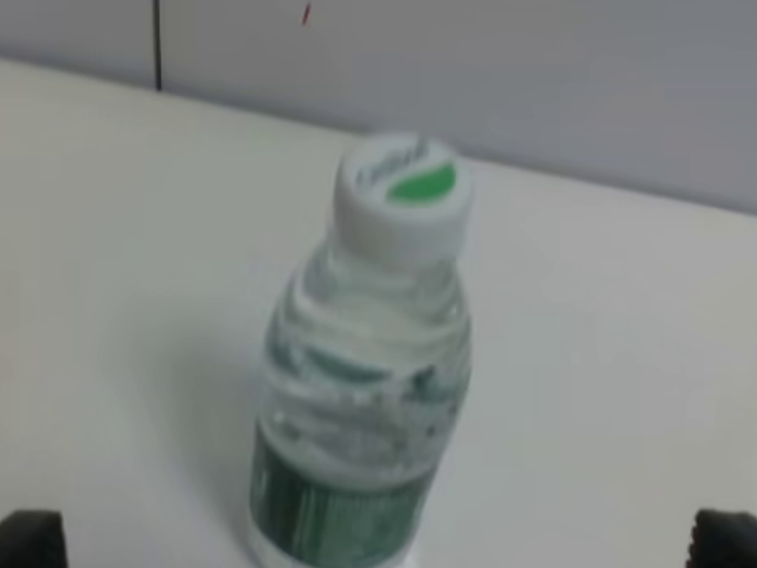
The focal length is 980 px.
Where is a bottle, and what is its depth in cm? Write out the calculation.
Position in the image: (368, 342)
Edges: (264, 354), (468, 374)
Size in the image = sqrt((468 - 264)**2 + (374 - 354)**2) = 205 px
Physical size ~ 5.8 cm
Distance = focal length * physical size / size in the image = 980 * 5.8 / 205 = 27.7 cm
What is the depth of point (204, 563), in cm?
35.2
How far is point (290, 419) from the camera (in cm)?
27.4
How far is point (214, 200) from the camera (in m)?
0.490
